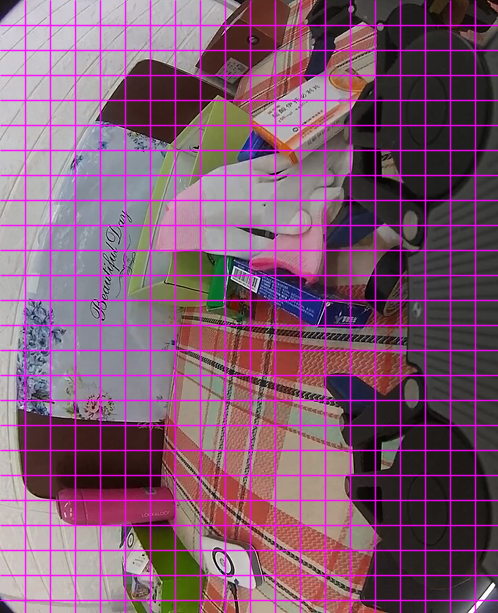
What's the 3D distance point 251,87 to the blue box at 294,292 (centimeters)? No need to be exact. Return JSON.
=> {"result_cm": 50}
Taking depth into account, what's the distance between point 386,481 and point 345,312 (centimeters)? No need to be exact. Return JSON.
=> {"result_cm": 13}
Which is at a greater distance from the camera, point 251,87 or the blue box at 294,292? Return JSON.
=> {"result": "point 251,87"}
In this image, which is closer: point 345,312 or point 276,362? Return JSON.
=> {"result": "point 345,312"}
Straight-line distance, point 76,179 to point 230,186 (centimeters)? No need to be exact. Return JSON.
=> {"result_cm": 29}
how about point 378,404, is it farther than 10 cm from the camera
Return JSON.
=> {"result": false}
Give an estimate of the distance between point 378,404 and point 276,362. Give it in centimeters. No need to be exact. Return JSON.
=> {"result_cm": 19}
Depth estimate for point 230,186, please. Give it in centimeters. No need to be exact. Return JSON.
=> {"result_cm": 25}
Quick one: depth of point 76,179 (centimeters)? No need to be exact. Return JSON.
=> {"result_cm": 34}
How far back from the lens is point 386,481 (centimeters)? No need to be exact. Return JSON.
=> {"result_cm": 6}
